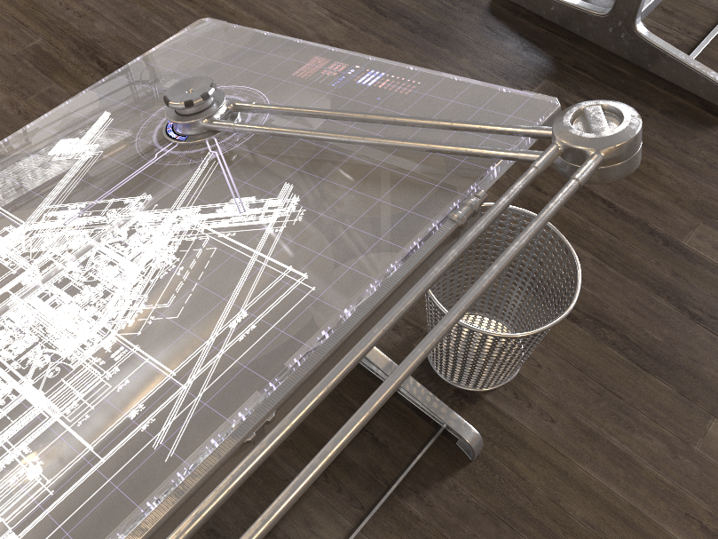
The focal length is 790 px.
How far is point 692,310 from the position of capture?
82.0 inches

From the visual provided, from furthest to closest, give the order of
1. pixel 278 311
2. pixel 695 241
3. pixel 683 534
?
pixel 695 241 > pixel 683 534 > pixel 278 311

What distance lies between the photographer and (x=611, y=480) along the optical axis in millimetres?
1808

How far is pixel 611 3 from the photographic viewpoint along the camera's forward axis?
2854 mm

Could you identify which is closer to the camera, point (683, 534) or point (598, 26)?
point (683, 534)

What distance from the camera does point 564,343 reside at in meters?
2.01

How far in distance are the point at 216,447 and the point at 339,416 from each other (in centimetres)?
102

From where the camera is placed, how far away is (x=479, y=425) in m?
1.88

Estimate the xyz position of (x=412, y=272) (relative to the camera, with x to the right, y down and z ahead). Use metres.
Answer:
(0.07, 0.00, 1.01)

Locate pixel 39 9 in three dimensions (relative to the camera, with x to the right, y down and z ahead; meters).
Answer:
(-1.11, -0.90, 2.72)

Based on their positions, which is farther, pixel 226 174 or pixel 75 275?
pixel 226 174

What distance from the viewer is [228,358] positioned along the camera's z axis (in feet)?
3.16

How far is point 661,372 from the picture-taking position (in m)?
1.97

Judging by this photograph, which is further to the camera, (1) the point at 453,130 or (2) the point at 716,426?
(2) the point at 716,426

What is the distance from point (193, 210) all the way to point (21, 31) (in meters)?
1.83

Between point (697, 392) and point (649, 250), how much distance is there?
43 cm

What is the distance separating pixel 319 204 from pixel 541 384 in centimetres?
102

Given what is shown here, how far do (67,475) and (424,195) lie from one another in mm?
576

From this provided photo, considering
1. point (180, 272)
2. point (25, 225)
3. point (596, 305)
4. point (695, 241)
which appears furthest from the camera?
point (695, 241)

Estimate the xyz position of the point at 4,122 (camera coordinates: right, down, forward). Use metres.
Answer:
(-1.07, -0.45, 2.41)

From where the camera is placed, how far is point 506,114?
1.21 m

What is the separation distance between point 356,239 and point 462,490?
3.03 ft

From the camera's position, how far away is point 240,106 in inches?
53.6
